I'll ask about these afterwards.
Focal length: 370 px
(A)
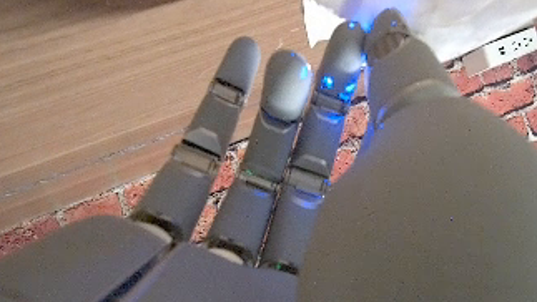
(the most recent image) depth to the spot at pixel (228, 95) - 13 cm
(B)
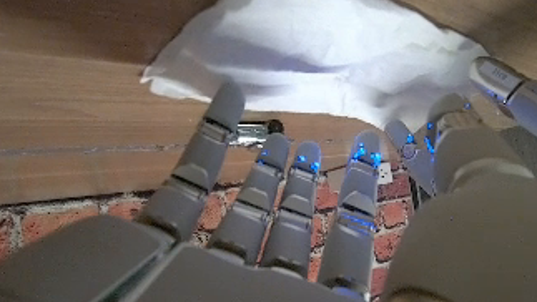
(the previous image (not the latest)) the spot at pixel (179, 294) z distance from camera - 7 cm
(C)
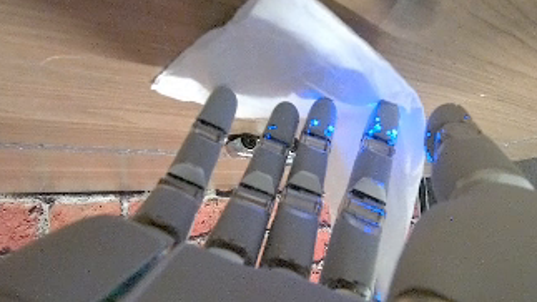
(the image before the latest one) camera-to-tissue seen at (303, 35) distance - 16 cm
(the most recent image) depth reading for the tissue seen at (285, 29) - 13 cm
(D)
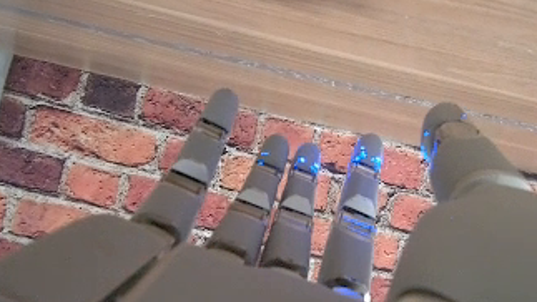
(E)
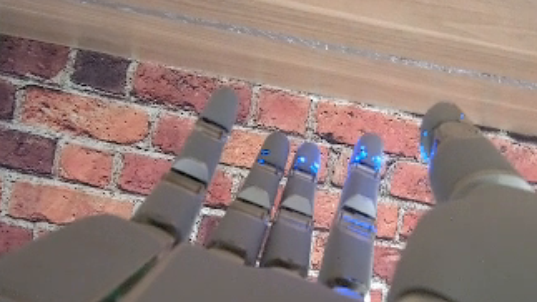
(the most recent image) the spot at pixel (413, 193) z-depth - 61 cm
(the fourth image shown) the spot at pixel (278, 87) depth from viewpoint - 44 cm
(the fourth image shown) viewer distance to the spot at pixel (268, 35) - 29 cm
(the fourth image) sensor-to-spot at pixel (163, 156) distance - 65 cm
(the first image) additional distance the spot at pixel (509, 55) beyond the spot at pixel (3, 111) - 49 cm
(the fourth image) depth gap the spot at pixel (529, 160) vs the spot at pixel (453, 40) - 28 cm
